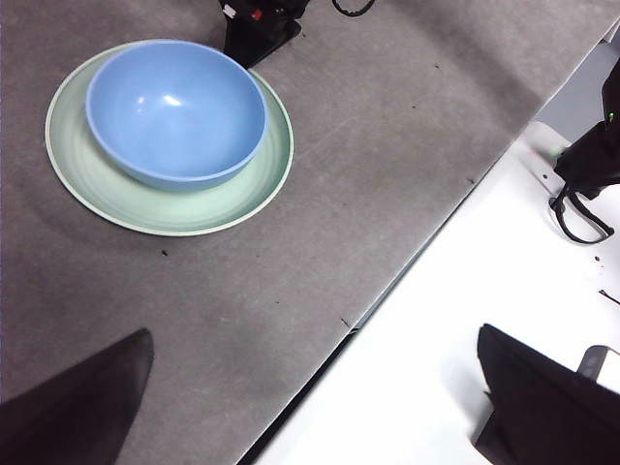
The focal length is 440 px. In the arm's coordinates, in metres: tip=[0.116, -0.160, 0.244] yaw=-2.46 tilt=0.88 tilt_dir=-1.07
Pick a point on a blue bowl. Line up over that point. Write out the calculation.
Blue bowl: at (177, 113)
Where the gripper would land: (250, 423)
Error right in the image ≈ -0.086 m
Error up in the image ≈ 0.258 m
Image right, in the arm's axes = (cos(yaw), sin(yaw)) = (cos(-2.46), sin(-2.46)) = (-0.777, -0.630)
Image up, in the arm's axes = (-sin(yaw), cos(yaw)) = (0.630, -0.777)
Move = error right × image right + error up × image up = -0.086 × (-0.777, -0.630) + 0.258 × (0.630, -0.777) = (0.229, -0.146) m
Target = tip + move = (0.116, -0.160) + (0.229, -0.146) = (0.345, -0.306) m
Length of the move = √(0.229² + (-0.146)²) = 0.272 m
Already lined up (within 0.02 m)? 0.272 ≥ 0.02, so no
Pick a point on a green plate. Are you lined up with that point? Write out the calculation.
Green plate: at (134, 205)
Where the gripper would land: (250, 423)
Error right in the image ≈ -0.106 m
Error up in the image ≈ 0.160 m
Image right, in the arm's axes = (cos(yaw), sin(yaw)) = (cos(-2.46), sin(-2.46)) = (-0.777, -0.630)
Image up, in the arm's axes = (-sin(yaw), cos(yaw)) = (0.630, -0.777)
Move = error right × image right + error up × image up = -0.106 × (-0.777, -0.630) + 0.160 × (0.630, -0.777) = (0.183, -0.058) m
Target = tip + move = (0.116, -0.160) + (0.183, -0.058) = (0.299, -0.218) m
Length of the move = √(0.183² + (-0.058)²) = 0.192 m
Lined up (within 0.02 m)? 0.192 ≥ 0.02, so no
